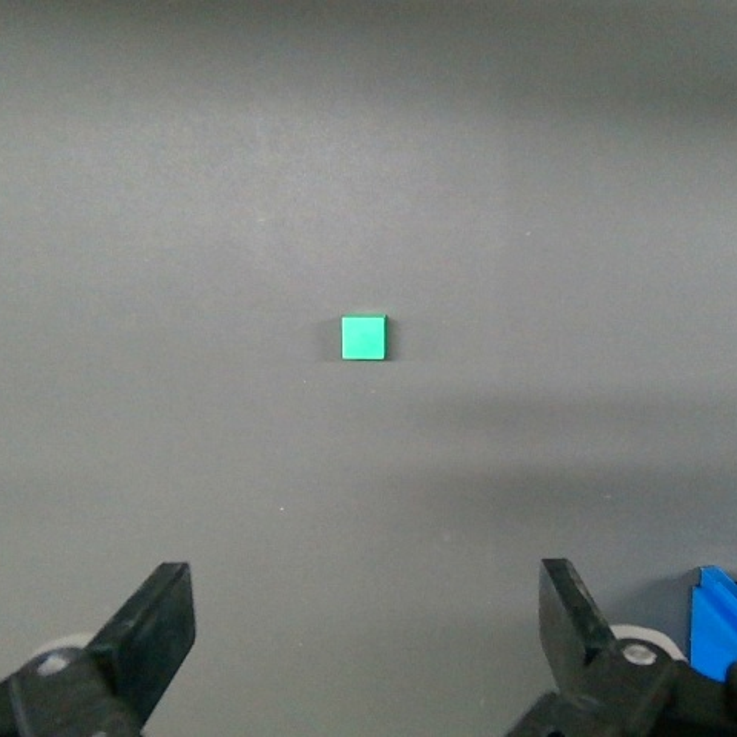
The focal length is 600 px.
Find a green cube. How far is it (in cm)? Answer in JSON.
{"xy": [364, 330], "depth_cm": 51.0}
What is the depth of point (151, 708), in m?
0.125
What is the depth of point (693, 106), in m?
0.499
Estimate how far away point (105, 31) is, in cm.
49.3
